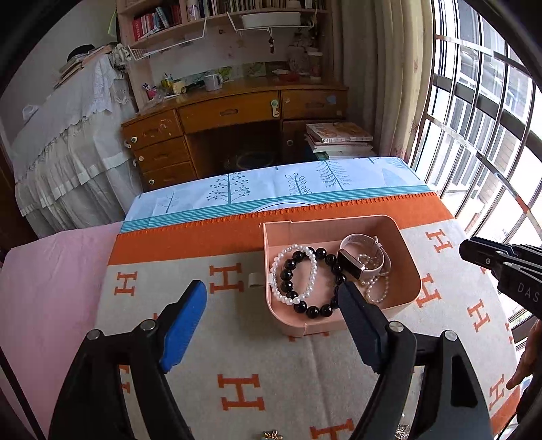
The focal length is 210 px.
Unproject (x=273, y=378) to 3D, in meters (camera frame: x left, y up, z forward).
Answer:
(-0.004, -0.158, 0.180)

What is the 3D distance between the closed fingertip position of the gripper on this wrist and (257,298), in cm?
12.7

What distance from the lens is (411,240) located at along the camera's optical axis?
0.28m

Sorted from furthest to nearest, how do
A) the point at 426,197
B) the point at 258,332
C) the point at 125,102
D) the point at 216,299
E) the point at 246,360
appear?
the point at 125,102, the point at 426,197, the point at 216,299, the point at 258,332, the point at 246,360

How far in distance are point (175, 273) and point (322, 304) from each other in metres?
0.21

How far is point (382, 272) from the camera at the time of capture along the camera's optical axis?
0.781 ft

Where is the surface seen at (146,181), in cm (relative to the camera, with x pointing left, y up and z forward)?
(75.3, 29.3, 109.3)

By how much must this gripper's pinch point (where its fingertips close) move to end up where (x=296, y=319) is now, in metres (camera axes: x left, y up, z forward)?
(-0.030, -0.067, 0.089)

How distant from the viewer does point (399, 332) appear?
0.205ft

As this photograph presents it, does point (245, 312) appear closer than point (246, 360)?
No

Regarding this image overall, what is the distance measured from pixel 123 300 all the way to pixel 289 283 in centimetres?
25.1

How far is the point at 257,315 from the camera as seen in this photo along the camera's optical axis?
0.23m

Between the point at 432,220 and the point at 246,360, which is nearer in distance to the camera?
the point at 246,360

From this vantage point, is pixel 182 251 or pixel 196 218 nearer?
pixel 182 251

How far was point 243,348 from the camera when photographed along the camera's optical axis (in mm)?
205

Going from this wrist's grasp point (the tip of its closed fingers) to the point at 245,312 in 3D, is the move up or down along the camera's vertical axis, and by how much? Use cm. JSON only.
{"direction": "down", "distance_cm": 6.4}

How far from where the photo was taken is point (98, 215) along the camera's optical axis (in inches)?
41.80

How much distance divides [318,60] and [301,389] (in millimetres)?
1301

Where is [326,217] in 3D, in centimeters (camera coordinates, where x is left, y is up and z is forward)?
(-9.0, 2.0, 32.2)

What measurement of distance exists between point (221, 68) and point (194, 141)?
0.61 metres

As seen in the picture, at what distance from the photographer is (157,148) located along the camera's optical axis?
94.8cm

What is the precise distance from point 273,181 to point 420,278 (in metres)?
0.30

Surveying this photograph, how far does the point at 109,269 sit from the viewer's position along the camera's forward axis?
28.7 centimetres

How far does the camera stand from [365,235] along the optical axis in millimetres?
265

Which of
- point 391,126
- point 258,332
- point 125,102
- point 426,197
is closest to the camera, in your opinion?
point 258,332

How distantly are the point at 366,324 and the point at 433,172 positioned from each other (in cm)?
95.9

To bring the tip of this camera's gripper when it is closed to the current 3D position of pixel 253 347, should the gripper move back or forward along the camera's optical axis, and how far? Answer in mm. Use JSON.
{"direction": "forward", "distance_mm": 75}
